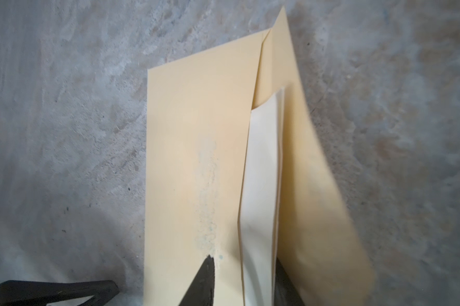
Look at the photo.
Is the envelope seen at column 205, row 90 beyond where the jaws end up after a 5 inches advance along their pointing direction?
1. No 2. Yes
1. No

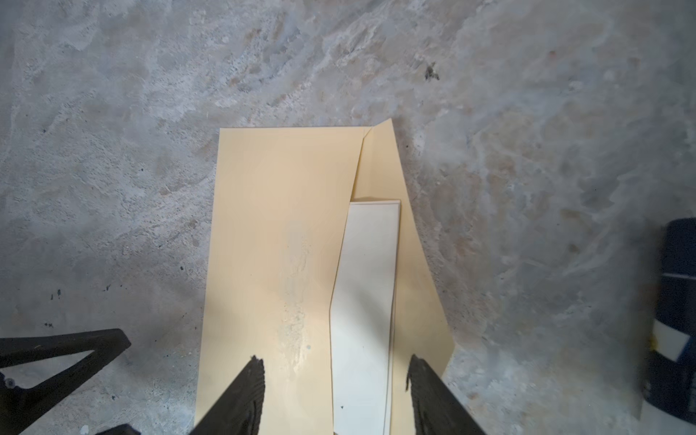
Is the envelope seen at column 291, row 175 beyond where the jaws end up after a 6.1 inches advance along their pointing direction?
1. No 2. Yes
1. No

